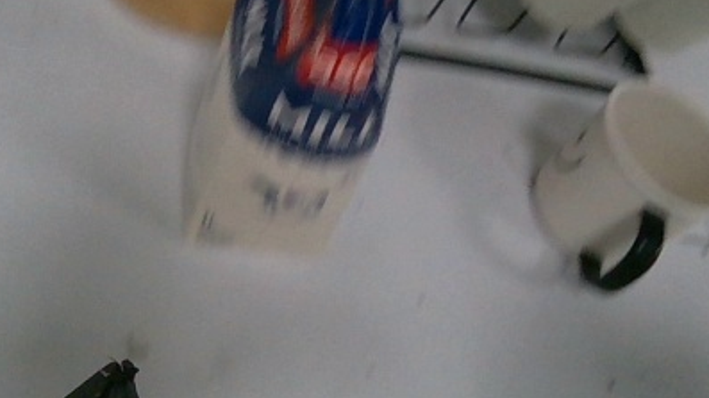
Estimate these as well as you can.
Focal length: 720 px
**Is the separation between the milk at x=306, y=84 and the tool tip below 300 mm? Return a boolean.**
True

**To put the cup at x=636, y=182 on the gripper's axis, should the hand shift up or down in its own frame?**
down

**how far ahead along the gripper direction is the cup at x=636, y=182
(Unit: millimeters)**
262

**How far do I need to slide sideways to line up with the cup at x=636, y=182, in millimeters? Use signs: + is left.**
-145

